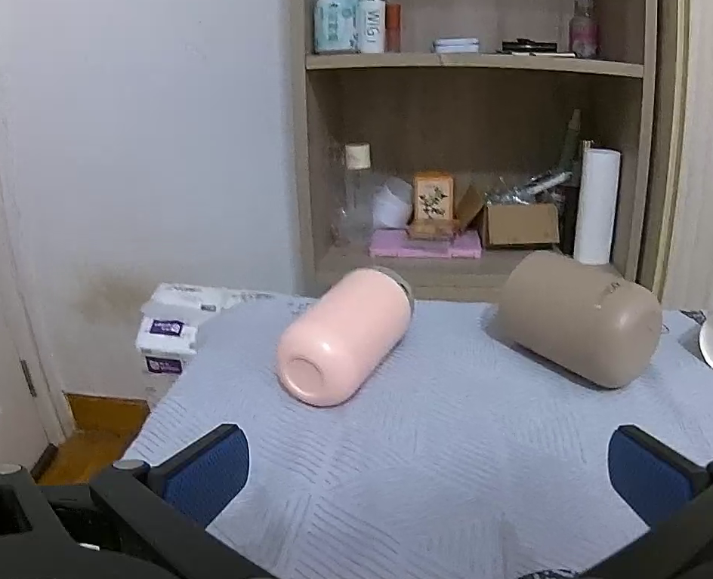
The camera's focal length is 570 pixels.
taupe cup position in the image: (578, 315)
greater camera distance (the surface at (65, 70), the surface at (125, 399)): the surface at (125, 399)
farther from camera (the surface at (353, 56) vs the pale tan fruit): not in this picture
Distance (the surface at (368, 5), the pink cup at pixel (341, 337)): 0.545 m
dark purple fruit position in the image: no dark purple fruit in view
estimated depth of the pale blue cloth at pixel (454, 437): 0.327 m
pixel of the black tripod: not in frame
